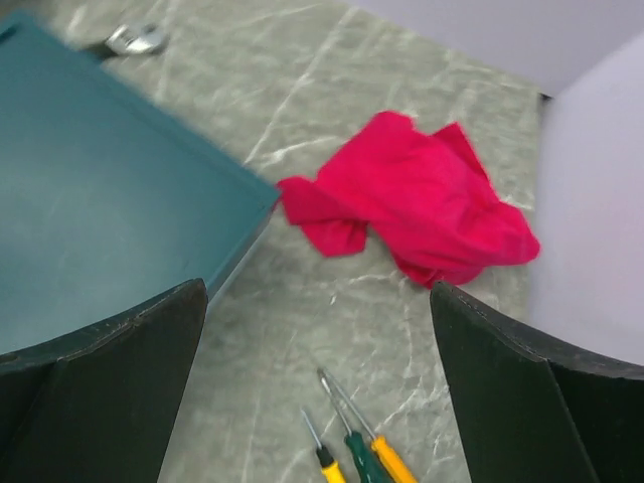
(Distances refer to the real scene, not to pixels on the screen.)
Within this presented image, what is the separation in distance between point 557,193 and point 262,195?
0.48m

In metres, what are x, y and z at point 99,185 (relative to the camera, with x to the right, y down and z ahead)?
(-0.158, -0.037, 0.269)

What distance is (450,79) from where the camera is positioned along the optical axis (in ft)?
1.94

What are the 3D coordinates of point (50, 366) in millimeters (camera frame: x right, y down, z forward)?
(-49, 22, 69)

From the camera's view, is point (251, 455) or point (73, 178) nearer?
point (73, 178)

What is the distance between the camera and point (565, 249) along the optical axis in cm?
53.3

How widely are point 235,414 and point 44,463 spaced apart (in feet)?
1.18

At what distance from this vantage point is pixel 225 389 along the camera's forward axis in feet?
1.32

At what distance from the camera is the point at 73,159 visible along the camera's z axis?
269 mm

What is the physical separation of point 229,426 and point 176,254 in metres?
0.22

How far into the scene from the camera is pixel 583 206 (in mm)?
524

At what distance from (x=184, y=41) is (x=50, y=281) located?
1.203 feet

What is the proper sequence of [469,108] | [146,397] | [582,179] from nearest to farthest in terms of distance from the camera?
[146,397] < [582,179] < [469,108]

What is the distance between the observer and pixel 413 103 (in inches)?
22.05

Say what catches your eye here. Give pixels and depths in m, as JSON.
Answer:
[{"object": "red cloth", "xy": [413, 201], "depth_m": 0.435}]

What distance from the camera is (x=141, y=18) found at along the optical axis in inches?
19.05

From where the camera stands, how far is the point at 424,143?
0.46 m

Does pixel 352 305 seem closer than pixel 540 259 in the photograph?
Yes
